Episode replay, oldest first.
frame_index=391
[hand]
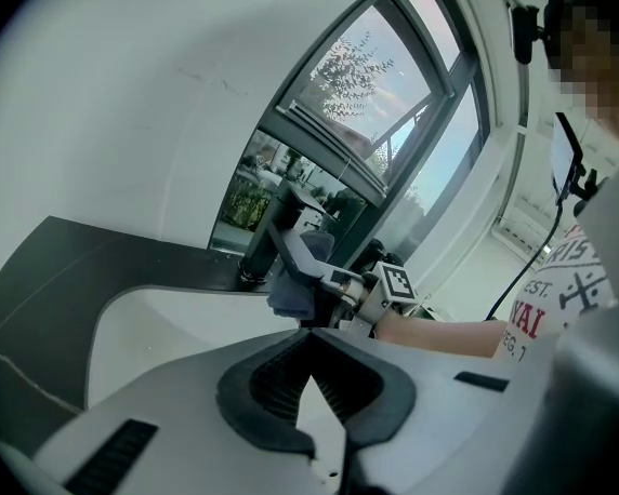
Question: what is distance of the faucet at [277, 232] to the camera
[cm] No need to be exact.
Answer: 22 cm

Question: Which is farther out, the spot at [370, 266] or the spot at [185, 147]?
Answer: the spot at [370, 266]

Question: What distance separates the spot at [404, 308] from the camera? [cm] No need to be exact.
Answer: 21 cm

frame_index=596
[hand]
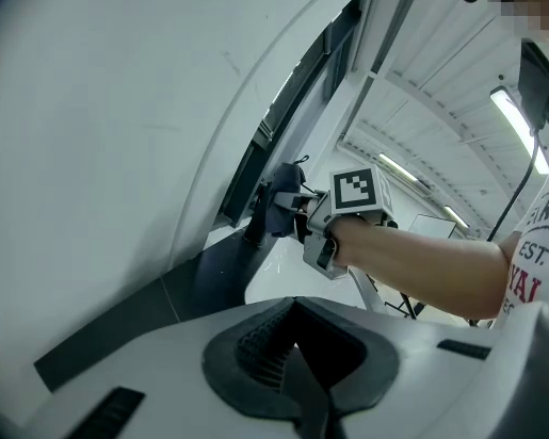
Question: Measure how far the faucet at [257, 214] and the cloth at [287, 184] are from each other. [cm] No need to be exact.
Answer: 12 cm

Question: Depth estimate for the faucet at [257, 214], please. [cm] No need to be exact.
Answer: 37 cm

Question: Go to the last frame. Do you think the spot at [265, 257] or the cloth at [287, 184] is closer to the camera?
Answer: the cloth at [287, 184]

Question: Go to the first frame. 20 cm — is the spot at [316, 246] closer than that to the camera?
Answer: no

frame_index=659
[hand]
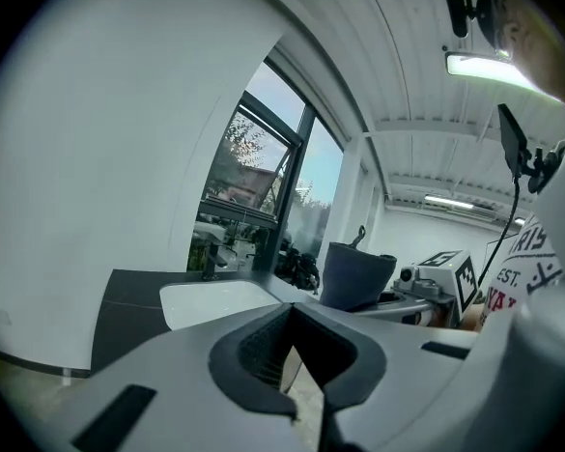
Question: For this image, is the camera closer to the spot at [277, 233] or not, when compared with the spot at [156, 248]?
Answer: no

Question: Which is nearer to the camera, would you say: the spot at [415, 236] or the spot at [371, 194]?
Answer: the spot at [371, 194]

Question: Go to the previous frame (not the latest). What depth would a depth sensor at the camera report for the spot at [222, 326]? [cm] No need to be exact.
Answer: 7 cm

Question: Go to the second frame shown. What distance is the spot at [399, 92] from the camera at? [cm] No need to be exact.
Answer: 144 cm

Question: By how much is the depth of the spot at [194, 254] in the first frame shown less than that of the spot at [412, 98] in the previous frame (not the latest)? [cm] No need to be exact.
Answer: 112 cm

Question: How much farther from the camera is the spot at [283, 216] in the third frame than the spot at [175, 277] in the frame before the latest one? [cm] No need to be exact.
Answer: 119 cm

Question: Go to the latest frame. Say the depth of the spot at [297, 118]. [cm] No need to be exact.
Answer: 144 cm

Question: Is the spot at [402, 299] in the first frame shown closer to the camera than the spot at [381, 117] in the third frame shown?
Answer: yes

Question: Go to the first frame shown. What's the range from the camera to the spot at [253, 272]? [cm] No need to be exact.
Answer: 29 cm

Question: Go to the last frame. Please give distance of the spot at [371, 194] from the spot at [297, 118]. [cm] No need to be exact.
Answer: 194 cm

